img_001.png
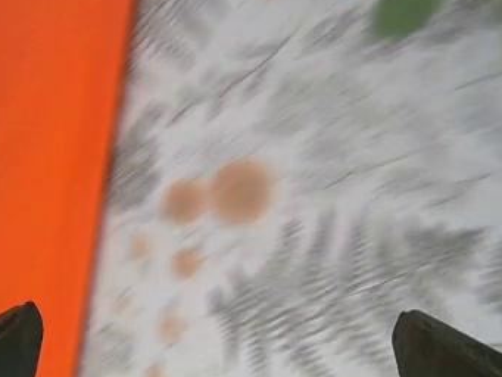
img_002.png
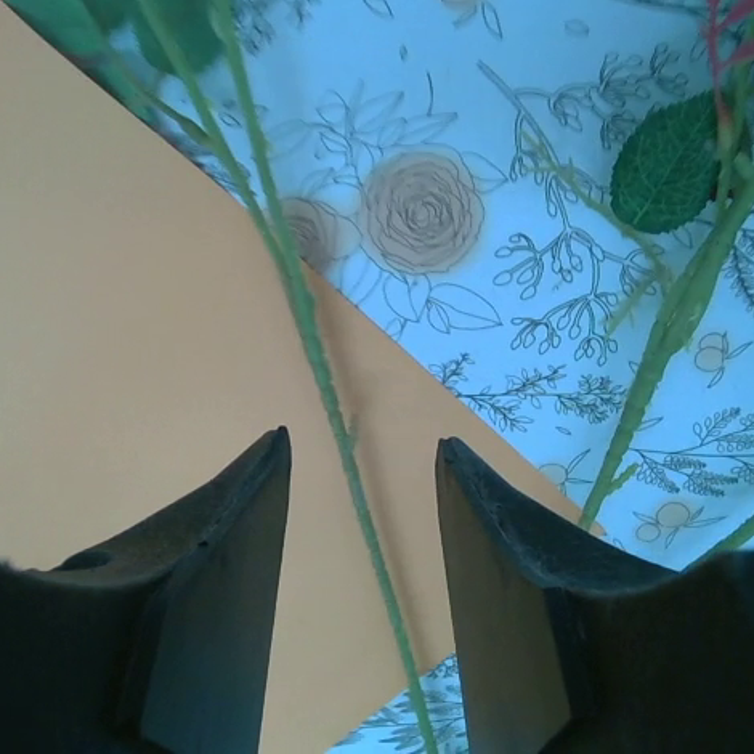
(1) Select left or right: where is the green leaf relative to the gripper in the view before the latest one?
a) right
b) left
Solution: a
